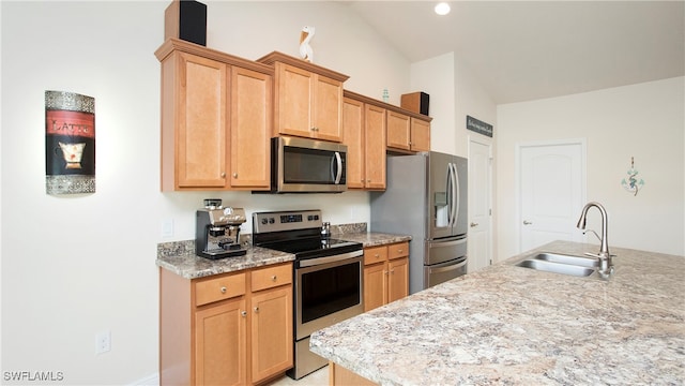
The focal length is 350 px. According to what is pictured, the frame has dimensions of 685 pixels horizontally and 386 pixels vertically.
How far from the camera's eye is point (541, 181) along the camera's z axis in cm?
493

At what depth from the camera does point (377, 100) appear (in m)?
3.67

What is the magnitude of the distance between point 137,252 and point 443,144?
3394 millimetres

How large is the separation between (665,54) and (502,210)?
2.53 metres

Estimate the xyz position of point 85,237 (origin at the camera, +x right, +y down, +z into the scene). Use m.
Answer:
(-1.51, 0.26, 2.03)

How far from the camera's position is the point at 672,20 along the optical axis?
3.17 m

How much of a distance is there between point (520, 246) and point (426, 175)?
2667 millimetres

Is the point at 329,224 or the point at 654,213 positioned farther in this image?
the point at 654,213

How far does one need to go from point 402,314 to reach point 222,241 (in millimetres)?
1532

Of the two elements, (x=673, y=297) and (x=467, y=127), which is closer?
(x=673, y=297)

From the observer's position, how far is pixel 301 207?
319cm

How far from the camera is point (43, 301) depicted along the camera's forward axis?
6.22ft

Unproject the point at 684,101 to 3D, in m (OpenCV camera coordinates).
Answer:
(3.83, -1.03, 3.88)

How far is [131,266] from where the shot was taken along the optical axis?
7.18 ft

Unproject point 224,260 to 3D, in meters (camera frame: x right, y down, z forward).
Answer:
(-0.74, 0.42, 2.18)

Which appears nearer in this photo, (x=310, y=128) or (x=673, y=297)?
(x=673, y=297)

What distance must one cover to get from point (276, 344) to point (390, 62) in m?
3.41

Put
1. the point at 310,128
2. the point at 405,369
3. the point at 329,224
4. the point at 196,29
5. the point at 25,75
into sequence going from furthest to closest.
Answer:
the point at 329,224
the point at 310,128
the point at 196,29
the point at 25,75
the point at 405,369

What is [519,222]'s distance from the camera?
200 inches

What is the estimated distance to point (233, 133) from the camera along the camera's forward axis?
2348 mm

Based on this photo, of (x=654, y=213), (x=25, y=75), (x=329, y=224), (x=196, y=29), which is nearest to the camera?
(x=25, y=75)

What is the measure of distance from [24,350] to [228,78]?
1.91 m

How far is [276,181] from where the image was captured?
2.57m
